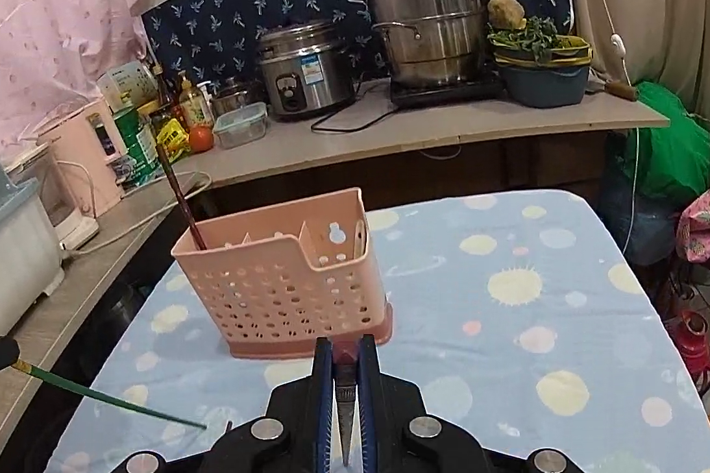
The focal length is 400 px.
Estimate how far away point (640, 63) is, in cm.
92.2
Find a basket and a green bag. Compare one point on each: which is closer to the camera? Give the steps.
Basket: at (283, 276), depth ≈ 35.7 cm
Green bag: at (676, 156), depth ≈ 72.1 cm
Comparison: 35.7 < 72.1
Closer to the camera: basket
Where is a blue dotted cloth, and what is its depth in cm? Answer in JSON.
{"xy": [529, 337], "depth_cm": 34.7}
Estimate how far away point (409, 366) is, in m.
0.362
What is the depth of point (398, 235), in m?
0.552
